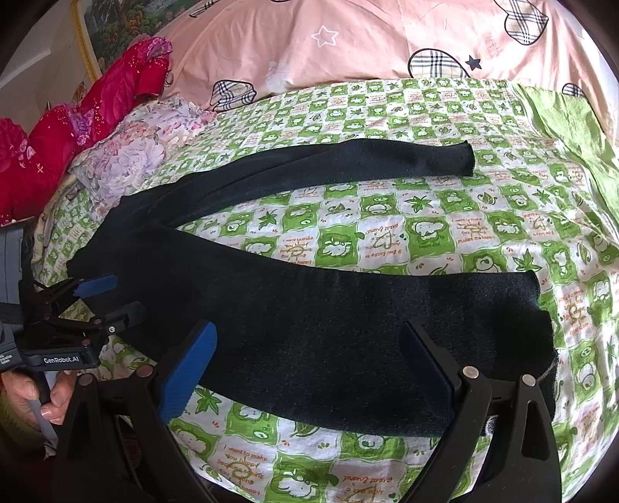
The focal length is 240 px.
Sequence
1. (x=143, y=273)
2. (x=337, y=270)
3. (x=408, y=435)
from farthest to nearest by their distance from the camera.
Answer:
(x=143, y=273) → (x=337, y=270) → (x=408, y=435)

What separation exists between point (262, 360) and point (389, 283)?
10.3 cm

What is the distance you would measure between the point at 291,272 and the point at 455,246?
0.137m

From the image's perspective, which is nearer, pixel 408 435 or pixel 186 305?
pixel 408 435

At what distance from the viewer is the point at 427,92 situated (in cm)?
36.3

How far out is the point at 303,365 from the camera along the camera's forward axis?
0.141 meters

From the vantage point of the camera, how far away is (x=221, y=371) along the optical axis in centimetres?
14.9

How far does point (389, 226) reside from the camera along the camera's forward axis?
199 mm

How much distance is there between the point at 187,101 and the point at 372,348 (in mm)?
853

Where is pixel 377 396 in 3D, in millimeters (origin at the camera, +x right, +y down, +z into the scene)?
(40, 81, 114)

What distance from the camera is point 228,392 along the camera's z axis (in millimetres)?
139

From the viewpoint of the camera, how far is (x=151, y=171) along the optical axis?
51.3cm

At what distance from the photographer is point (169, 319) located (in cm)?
18.8

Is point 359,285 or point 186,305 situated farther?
point 186,305

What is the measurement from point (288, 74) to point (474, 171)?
18.65 inches

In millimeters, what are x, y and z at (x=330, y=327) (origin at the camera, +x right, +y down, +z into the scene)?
(15, 49, 154)

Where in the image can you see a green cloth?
[573, 124]

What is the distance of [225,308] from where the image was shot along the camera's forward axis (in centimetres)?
18.6
